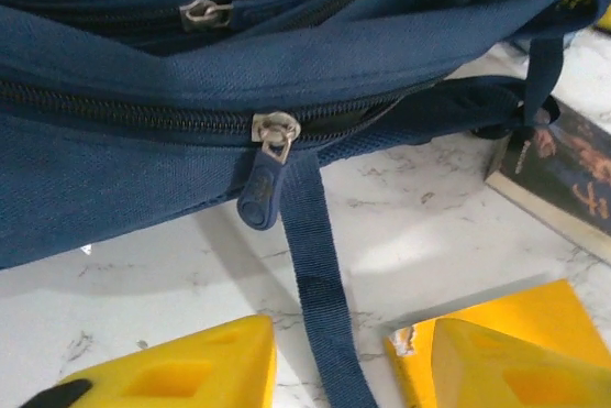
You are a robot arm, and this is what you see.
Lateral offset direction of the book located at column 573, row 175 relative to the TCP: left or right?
The book located at column 573, row 175? right.

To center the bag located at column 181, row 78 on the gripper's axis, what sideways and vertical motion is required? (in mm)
To line the gripper up with the bag located at column 181, row 78 in its own frame, it should move 43 mm left and 48 mm up.

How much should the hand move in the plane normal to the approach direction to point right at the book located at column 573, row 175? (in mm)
The gripper should go 180 mm right and 81 mm down.

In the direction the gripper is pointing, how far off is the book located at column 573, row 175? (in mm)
258 mm more.

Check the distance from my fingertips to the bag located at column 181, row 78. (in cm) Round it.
I'd put it at 8 cm.

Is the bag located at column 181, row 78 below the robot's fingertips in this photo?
No.

